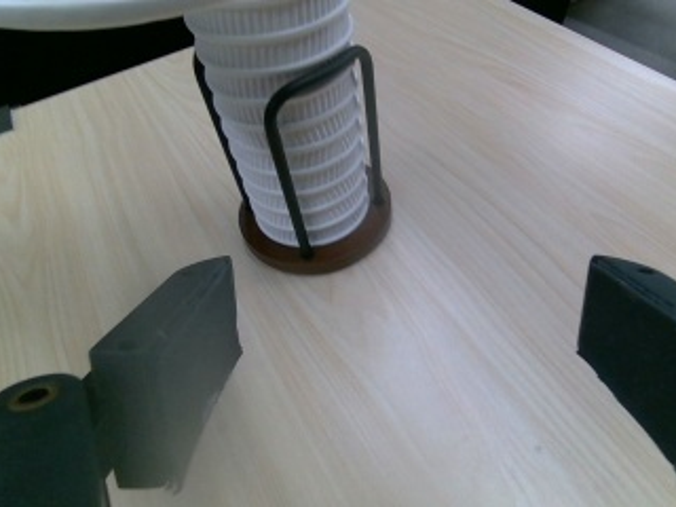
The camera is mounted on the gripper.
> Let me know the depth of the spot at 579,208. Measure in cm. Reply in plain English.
The z-distance from the camera to the spot at 579,208 is 30.8 cm.
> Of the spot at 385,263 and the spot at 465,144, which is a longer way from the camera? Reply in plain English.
When the spot at 385,263 and the spot at 465,144 are compared by camera distance, the farther is the spot at 465,144.
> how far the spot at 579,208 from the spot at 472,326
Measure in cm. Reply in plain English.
Measured point to point, the spot at 579,208 and the spot at 472,326 are 12.5 cm apart.
